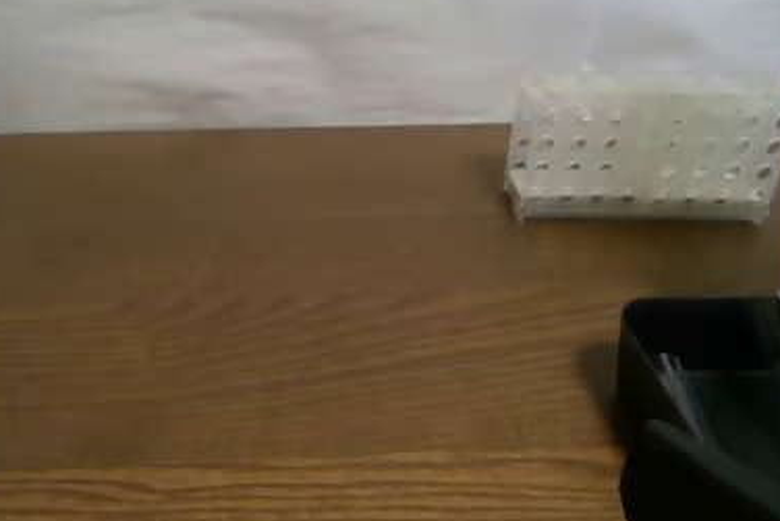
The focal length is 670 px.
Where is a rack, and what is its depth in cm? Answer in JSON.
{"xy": [654, 150], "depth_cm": 46.0}
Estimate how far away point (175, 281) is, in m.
0.430
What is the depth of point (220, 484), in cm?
29.8
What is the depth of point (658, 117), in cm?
45.0
